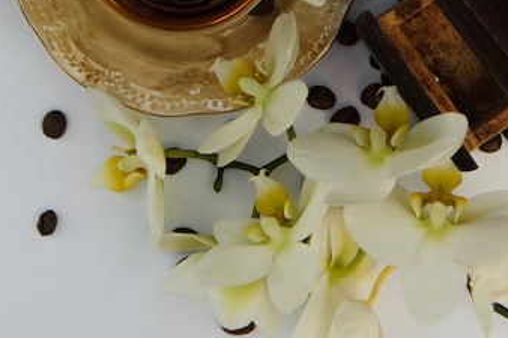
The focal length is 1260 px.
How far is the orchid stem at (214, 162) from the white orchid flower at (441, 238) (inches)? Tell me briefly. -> It comes to 5.0 inches.
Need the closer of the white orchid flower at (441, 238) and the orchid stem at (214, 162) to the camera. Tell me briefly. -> Looks like the white orchid flower.
